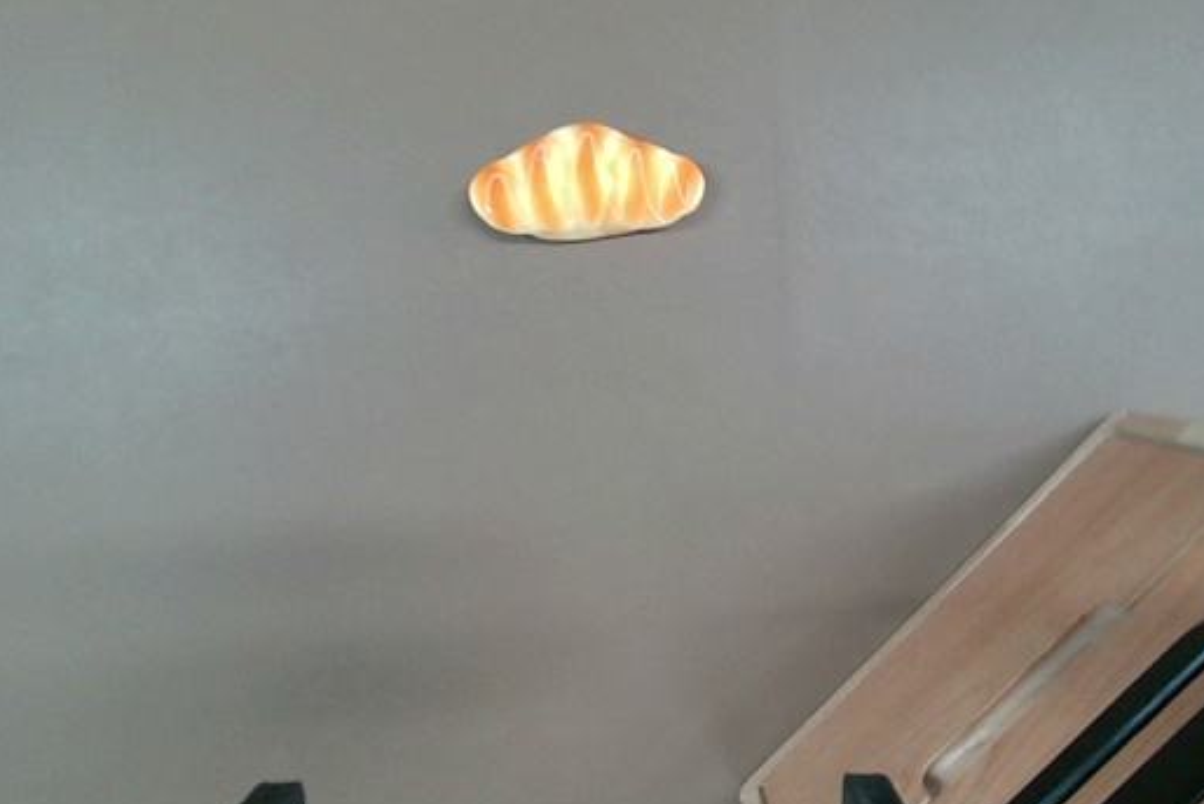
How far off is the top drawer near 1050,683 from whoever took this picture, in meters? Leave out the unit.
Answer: 0.406
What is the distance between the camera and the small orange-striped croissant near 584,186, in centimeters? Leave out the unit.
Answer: 51.0
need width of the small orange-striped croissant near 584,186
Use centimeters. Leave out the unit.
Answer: 6.2
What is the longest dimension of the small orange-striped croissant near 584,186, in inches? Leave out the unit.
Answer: 5.2
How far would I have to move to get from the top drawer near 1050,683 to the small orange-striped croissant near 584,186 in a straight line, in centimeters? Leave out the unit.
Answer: 34.8
